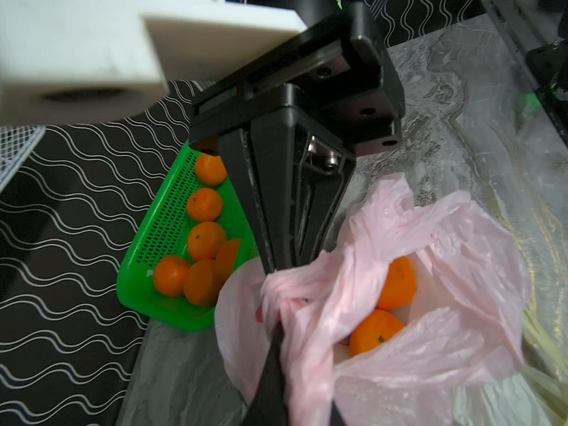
Judging by eye, point (271,34) is 8.1 cm from the camera.
Between point (158,229) and point (327,50), the more distant from the lens is point (158,229).
Relative to the camera, point (281,142) sits at a depth of 9.3 cm.
Of point (494,402) and point (25,197), the more distant from the viewpoint is point (25,197).
